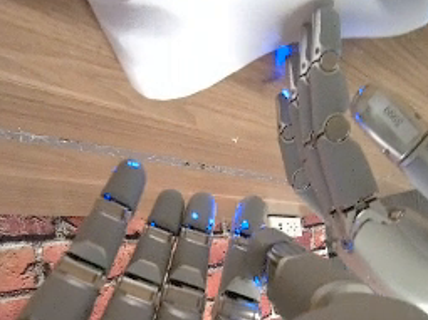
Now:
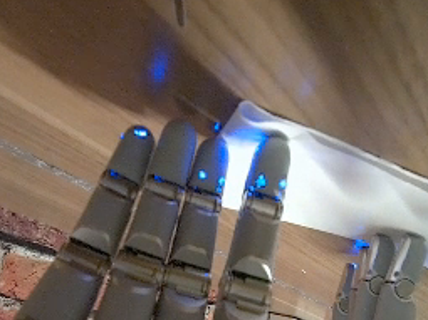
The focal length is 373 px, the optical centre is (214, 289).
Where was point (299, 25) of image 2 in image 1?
out of view
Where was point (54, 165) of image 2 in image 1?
out of view
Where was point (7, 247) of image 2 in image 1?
out of view
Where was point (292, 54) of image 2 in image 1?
out of view
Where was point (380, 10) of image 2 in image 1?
out of view
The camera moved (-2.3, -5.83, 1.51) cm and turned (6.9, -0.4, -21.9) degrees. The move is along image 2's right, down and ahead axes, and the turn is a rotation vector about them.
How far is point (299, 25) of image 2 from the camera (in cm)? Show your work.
In image 1: out of view, so can't triangulate
Depth ≈ 9.2 cm
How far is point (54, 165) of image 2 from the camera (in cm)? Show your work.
In image 1: out of view, so can't triangulate
Depth ≈ 25.0 cm
